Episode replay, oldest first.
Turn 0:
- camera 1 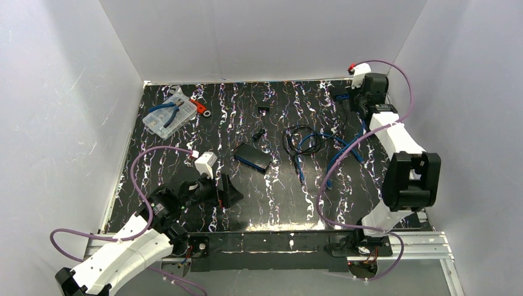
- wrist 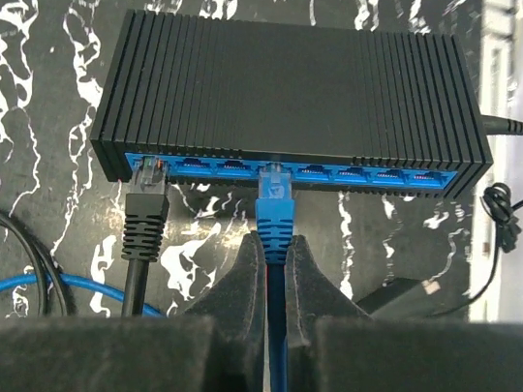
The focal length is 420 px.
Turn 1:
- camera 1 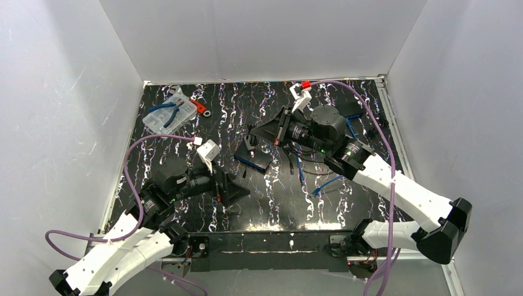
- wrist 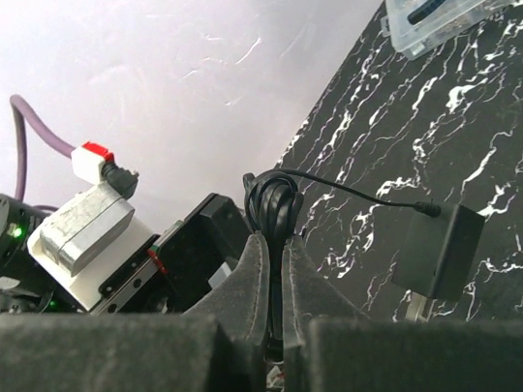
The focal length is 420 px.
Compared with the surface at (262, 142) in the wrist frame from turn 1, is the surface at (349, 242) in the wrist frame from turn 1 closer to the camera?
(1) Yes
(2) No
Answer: 1
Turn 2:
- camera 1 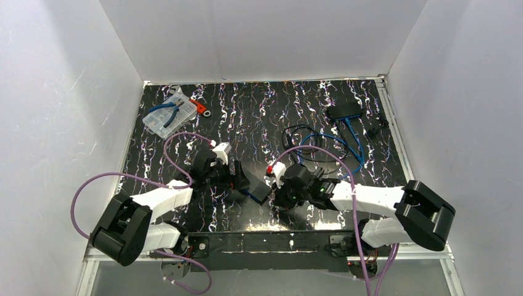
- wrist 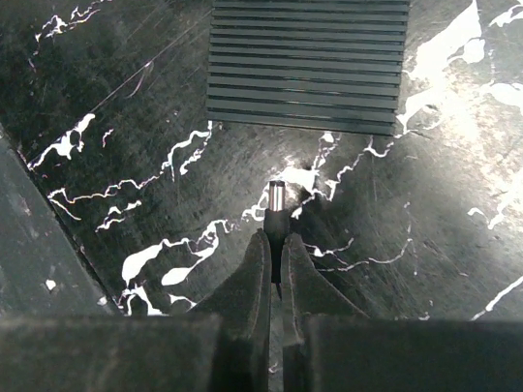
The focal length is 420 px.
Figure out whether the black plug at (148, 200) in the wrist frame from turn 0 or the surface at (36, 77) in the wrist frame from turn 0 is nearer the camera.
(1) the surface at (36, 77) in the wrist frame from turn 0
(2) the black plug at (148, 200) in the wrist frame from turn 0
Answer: 2
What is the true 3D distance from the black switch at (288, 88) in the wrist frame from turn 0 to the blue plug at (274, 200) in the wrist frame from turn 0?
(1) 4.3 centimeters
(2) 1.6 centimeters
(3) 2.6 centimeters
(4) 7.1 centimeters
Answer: 1
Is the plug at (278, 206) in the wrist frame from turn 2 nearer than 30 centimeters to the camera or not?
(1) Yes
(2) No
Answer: 1
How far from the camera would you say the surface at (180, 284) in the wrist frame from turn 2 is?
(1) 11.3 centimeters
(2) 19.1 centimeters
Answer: 2
